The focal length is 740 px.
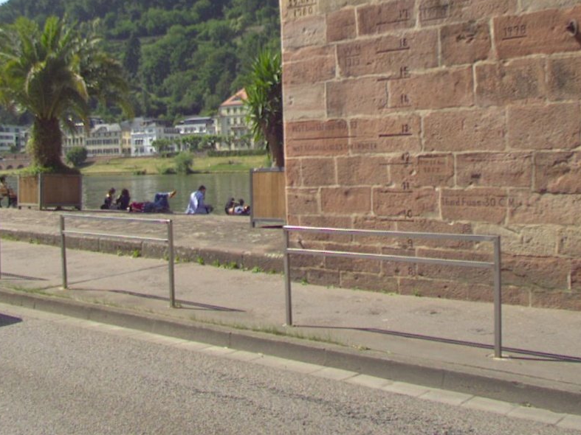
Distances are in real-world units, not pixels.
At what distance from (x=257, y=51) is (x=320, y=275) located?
17.2 ft

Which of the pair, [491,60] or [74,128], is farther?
[74,128]

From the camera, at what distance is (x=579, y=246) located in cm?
702

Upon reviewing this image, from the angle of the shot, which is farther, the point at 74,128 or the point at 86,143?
the point at 74,128

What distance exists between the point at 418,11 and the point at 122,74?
12902 millimetres

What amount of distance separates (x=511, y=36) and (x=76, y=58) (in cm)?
1540

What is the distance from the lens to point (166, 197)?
2120cm

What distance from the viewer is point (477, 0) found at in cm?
743

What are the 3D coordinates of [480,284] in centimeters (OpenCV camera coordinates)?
(188, 65, 762)

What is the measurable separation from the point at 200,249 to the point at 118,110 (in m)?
11.2

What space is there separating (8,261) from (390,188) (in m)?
7.18

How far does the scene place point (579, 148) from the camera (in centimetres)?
695

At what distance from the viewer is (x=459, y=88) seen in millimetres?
7568

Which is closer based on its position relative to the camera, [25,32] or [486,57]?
[486,57]

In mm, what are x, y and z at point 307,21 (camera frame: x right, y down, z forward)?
(194, -2243, 8576)

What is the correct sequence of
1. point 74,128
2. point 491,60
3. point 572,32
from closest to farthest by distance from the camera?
point 572,32 → point 491,60 → point 74,128

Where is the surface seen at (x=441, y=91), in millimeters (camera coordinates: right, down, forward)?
(1550, -1270, 7697)

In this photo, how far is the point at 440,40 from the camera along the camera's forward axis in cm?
764

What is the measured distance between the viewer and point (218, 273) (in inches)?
400

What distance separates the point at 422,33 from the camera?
7754mm

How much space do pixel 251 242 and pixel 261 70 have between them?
9.97ft

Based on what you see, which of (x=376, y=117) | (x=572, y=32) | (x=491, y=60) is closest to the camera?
(x=572, y=32)

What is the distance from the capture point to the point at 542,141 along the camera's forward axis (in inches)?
281
